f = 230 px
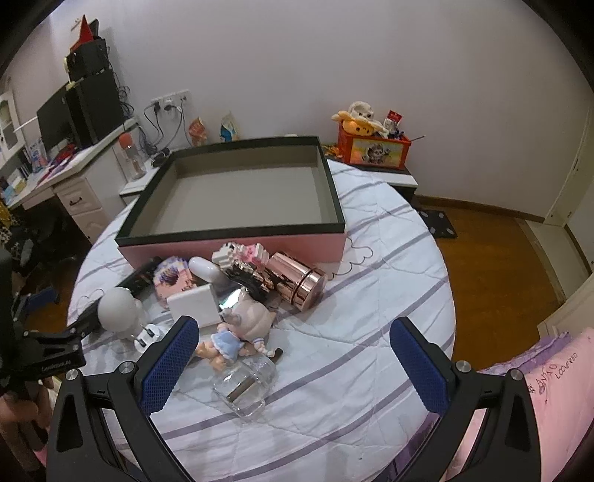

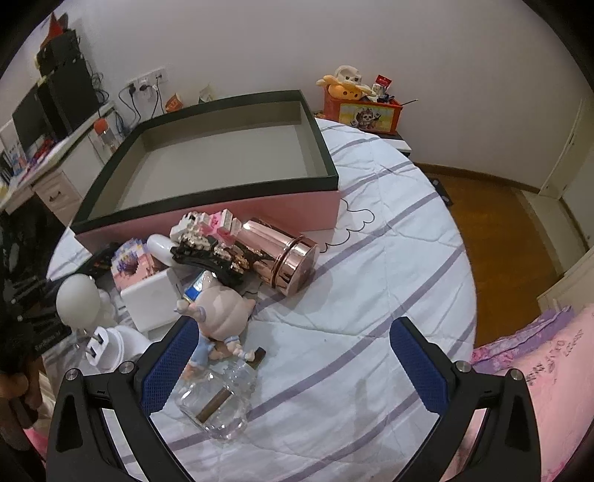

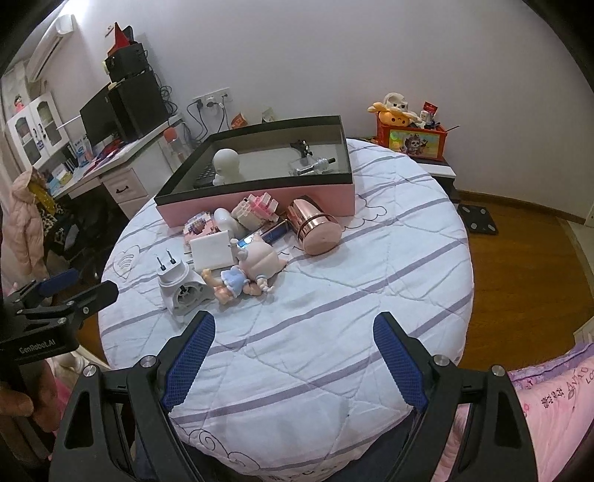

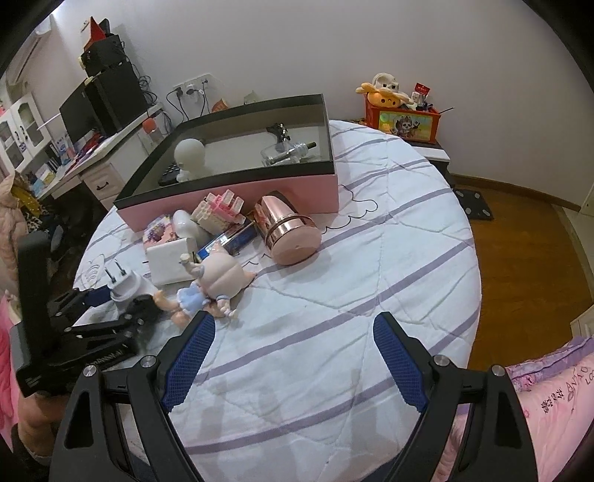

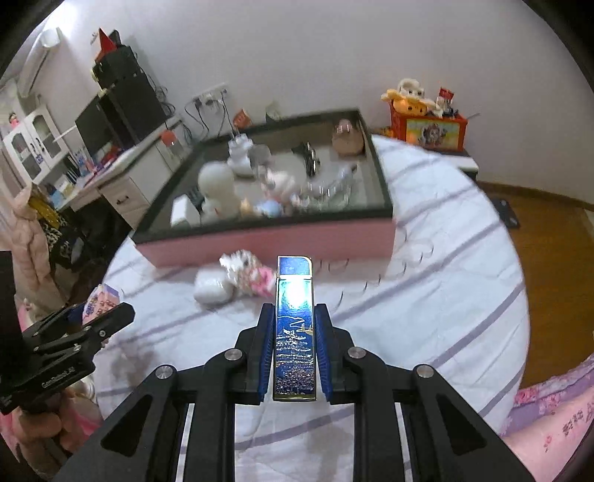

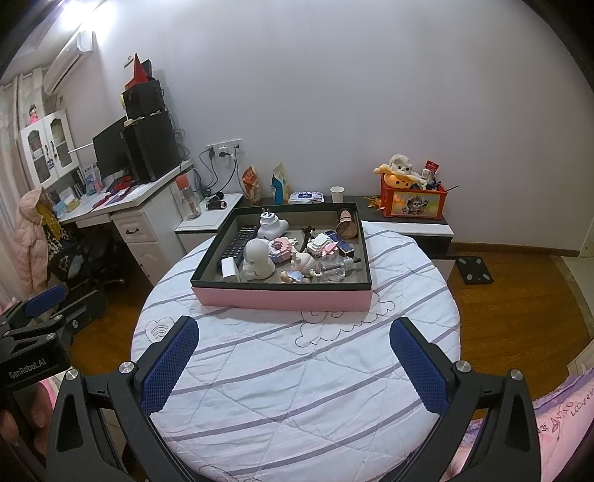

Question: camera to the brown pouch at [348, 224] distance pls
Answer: 43.9cm

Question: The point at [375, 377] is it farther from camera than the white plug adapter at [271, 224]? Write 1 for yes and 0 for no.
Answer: 0

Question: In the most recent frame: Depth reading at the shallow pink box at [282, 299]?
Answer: 33.1cm

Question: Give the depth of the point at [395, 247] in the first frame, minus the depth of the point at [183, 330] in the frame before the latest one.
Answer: 8.0cm

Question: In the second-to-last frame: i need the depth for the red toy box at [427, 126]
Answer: 70.7cm

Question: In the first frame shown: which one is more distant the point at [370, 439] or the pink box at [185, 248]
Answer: the pink box at [185, 248]

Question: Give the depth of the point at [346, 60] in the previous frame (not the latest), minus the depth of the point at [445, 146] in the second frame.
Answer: -43.6cm

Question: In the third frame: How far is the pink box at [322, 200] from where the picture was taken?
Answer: 26.2cm

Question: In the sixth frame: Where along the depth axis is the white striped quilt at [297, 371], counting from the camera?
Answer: 26.7cm

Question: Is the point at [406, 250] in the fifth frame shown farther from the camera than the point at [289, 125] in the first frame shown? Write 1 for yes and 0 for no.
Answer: 0

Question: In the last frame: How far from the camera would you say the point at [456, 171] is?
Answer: 103.5cm

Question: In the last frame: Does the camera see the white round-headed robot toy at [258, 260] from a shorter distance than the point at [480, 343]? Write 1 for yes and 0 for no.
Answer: 1

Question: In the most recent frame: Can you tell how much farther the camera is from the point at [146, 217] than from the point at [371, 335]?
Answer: 66.6cm

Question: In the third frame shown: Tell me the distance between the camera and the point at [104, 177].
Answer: 86.6cm

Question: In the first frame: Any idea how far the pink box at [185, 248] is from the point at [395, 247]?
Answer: 25.7cm

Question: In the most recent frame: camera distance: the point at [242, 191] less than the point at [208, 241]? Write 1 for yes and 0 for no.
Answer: 0

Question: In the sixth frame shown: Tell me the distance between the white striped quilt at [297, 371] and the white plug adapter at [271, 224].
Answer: 29.0cm

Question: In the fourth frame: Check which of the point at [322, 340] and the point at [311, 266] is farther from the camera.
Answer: the point at [311, 266]

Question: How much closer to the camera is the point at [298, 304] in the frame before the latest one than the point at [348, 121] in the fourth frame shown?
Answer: 91.0cm

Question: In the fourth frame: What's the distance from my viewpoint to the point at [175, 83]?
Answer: 88.5cm

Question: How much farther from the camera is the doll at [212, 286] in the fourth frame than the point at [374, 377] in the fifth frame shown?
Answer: 10.6cm

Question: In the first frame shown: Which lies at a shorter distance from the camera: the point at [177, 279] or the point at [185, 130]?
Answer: the point at [177, 279]

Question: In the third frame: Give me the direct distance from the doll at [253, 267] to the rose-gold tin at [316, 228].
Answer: 7.1cm

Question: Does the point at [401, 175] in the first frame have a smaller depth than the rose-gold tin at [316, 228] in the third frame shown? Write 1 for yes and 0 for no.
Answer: 0

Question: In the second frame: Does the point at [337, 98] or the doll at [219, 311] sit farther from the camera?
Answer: the point at [337, 98]

